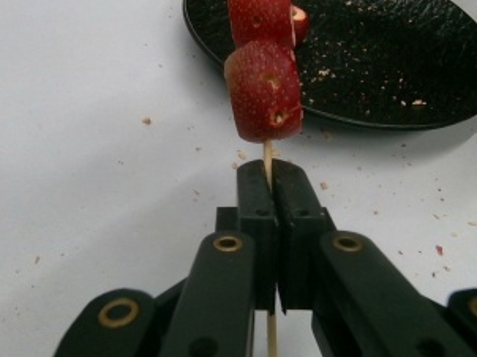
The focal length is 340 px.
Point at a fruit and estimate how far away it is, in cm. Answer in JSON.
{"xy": [261, 67], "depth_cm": 8.3}
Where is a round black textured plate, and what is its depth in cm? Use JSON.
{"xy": [398, 60], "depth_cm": 22.7}
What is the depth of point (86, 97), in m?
0.19
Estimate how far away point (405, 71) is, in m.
0.22
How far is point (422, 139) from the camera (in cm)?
19.7
